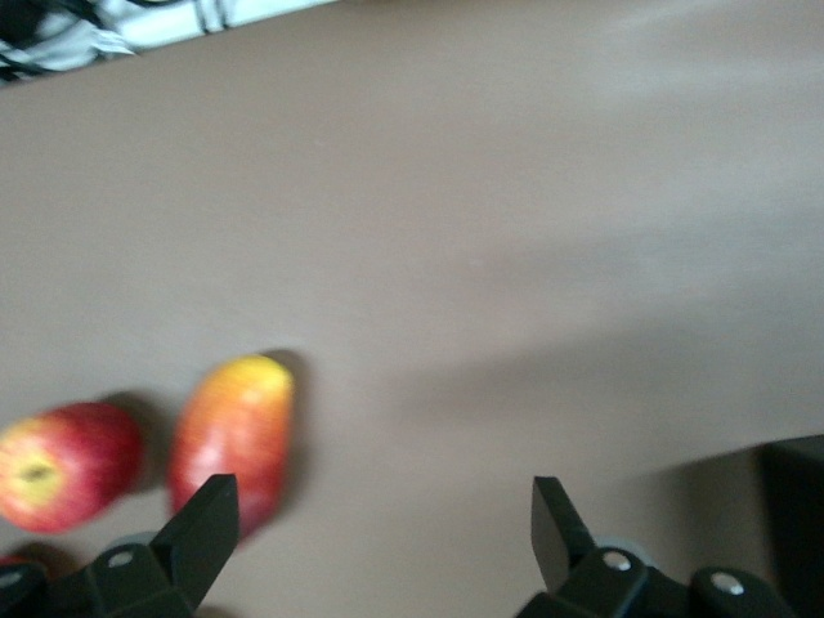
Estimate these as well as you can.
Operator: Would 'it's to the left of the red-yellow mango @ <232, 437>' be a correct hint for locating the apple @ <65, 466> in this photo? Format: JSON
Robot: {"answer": "yes"}
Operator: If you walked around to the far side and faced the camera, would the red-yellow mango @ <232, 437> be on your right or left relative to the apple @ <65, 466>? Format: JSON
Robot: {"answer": "left"}
